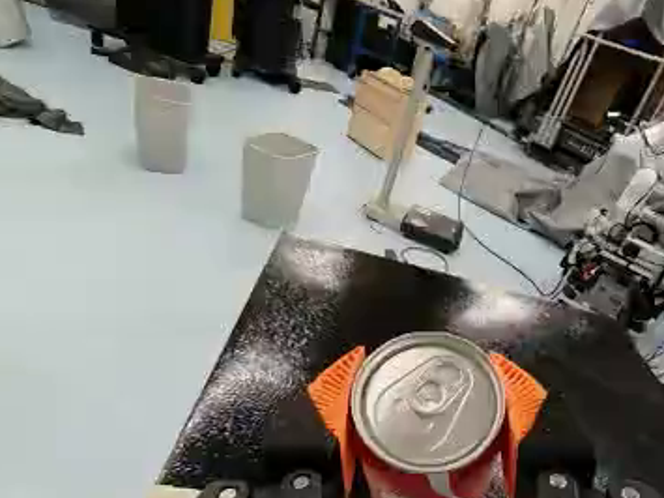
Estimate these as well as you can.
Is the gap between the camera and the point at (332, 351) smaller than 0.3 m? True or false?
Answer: false
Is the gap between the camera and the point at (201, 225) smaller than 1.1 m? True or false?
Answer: false
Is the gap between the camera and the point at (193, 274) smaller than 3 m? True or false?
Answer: true
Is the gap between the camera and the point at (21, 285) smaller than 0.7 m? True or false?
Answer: false
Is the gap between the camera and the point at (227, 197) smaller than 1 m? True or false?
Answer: false
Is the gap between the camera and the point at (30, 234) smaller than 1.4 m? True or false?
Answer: false
